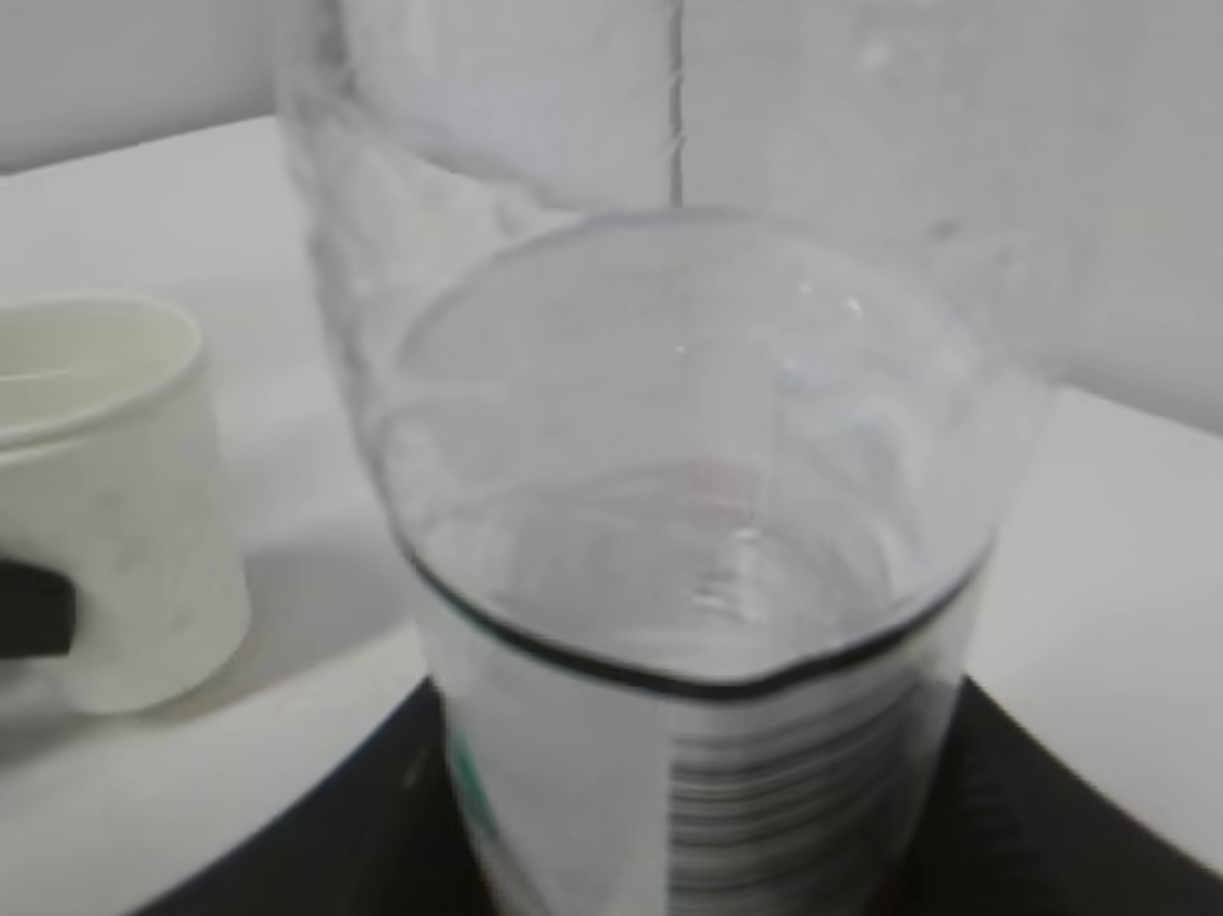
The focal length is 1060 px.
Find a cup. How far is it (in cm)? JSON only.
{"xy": [96, 496], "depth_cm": 25.1}
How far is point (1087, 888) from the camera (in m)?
0.072
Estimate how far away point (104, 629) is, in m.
0.267
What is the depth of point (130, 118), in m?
0.787
